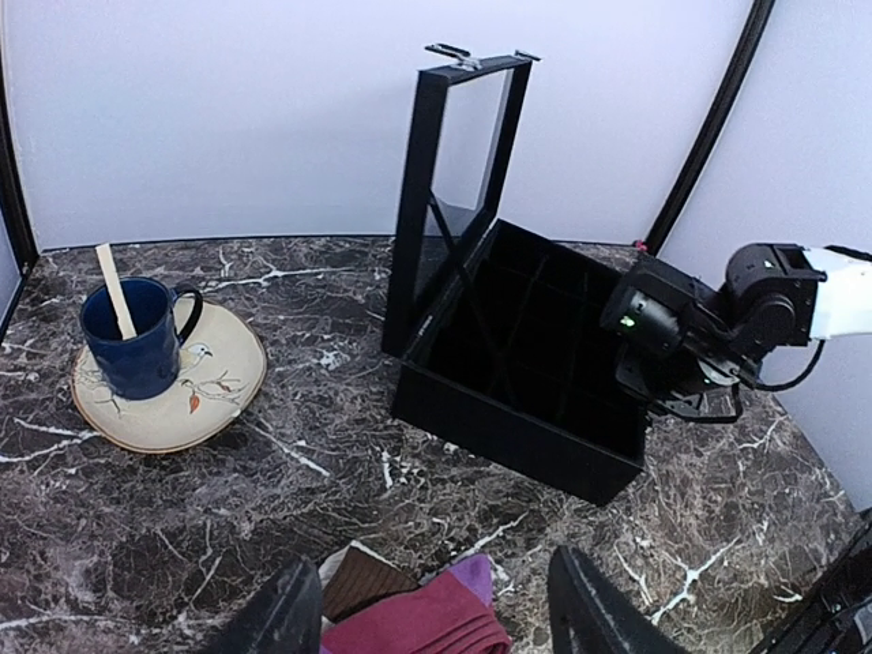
How far is the dark blue cup from the fingertips along the camera's axes (x forward, y left, z up)? Express x, y, z in centimeters as the signed offset from the fingertips to it. (26.5, 24.9, 1.8)
